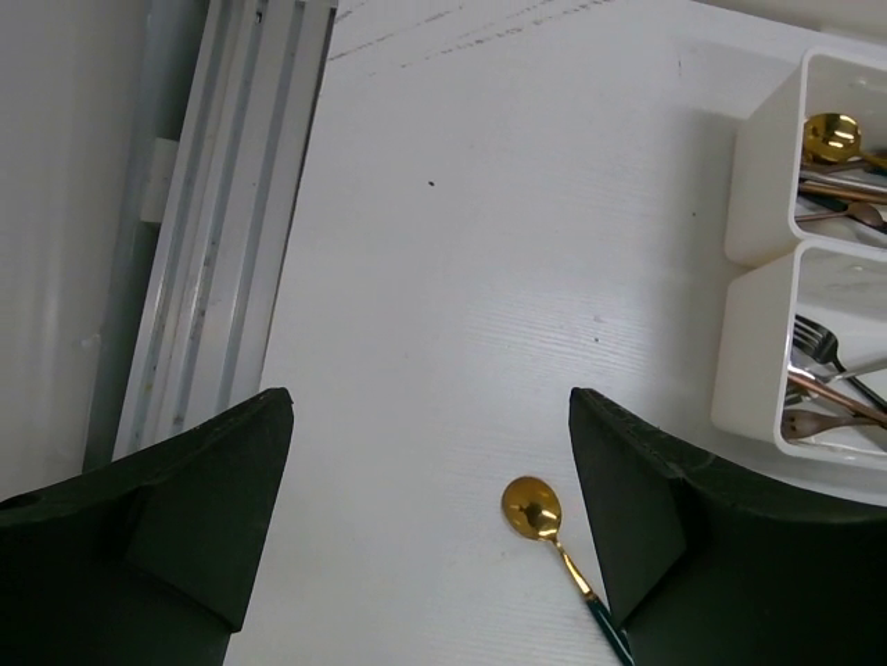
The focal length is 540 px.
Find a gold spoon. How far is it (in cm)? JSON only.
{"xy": [833, 135], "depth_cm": 43.8}
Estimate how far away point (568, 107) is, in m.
0.449
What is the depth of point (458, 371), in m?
0.415
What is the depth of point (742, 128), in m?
0.452
